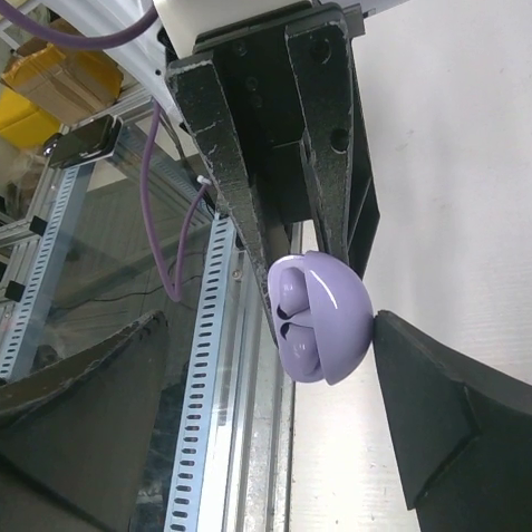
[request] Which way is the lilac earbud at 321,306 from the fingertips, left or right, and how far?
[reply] Right by 1.7 centimetres.
